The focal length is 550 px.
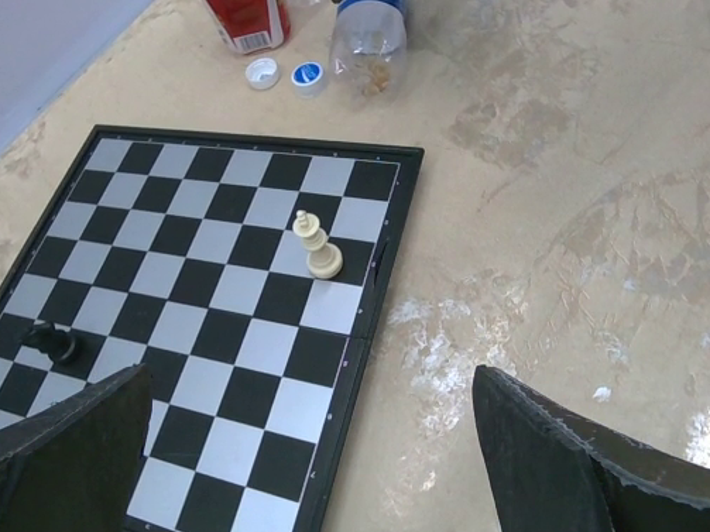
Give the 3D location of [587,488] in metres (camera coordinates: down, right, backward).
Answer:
(0.033, 0.035, -0.081)

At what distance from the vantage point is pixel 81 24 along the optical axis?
23.98 inches

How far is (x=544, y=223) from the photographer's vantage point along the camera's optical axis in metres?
0.39

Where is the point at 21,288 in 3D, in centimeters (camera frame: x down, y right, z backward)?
(1.8, -27.0, -43.5)

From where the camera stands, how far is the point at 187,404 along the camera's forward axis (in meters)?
0.36

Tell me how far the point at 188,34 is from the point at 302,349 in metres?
0.40

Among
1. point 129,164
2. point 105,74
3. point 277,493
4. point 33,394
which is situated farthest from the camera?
point 105,74

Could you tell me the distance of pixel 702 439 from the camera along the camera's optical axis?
30.8 centimetres

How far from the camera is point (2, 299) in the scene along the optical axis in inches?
17.06

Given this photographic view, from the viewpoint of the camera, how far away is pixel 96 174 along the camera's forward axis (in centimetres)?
48.1

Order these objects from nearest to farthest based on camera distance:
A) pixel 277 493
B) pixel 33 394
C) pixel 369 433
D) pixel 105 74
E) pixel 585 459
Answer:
pixel 585 459
pixel 277 493
pixel 369 433
pixel 33 394
pixel 105 74

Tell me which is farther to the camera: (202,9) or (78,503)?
(202,9)

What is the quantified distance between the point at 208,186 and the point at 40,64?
0.30 meters

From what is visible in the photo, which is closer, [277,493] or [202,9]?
[277,493]

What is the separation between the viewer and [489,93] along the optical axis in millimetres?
463

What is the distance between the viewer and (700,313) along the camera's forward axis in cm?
34.2

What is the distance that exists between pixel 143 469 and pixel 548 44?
45.7cm

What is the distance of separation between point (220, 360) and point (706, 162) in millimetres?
365

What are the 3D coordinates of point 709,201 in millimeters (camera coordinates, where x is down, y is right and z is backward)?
(-44, 240, -377)

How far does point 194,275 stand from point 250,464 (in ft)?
0.49

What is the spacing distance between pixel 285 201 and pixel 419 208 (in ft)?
0.34

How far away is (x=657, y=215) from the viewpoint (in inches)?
14.96

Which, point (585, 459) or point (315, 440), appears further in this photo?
point (315, 440)
